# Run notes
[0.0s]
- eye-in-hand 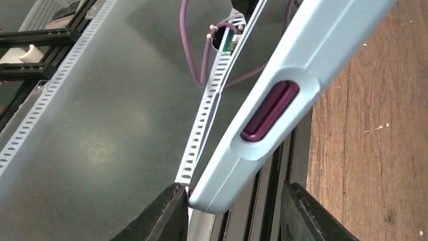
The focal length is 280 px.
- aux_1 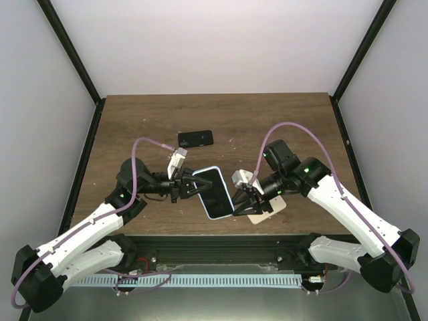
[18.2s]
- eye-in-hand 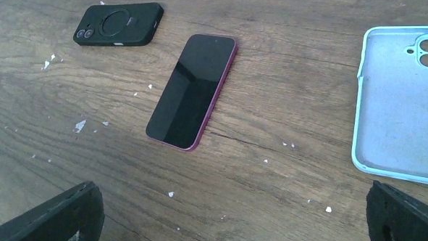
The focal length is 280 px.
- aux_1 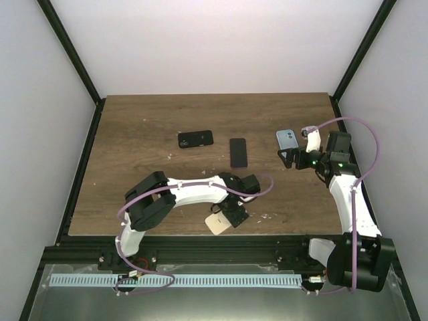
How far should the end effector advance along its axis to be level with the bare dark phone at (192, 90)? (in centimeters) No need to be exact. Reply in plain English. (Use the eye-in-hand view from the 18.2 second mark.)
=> Approximately 24 cm.
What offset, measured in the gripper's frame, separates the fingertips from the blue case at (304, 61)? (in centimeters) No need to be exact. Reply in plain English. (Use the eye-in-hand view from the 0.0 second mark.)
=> 1 cm to the right, 6 cm up and 2 cm back, relative to the hand.
